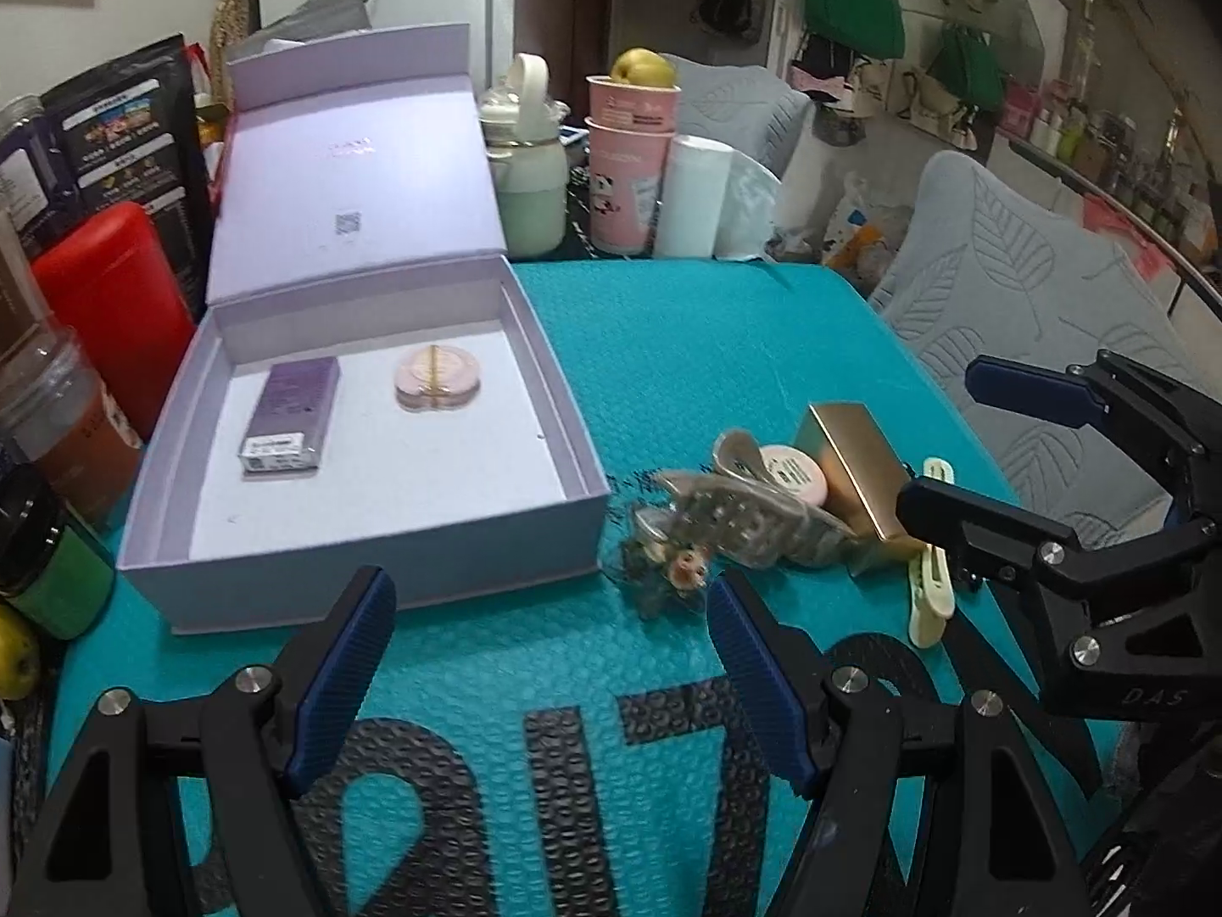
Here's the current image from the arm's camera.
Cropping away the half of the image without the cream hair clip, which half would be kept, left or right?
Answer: Right.
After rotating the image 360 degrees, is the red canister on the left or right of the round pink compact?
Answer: Left.
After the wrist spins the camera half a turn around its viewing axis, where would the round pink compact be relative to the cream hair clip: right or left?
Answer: Right.
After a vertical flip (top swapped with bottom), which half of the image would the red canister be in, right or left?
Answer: Left.
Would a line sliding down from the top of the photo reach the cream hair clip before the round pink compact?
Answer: No.
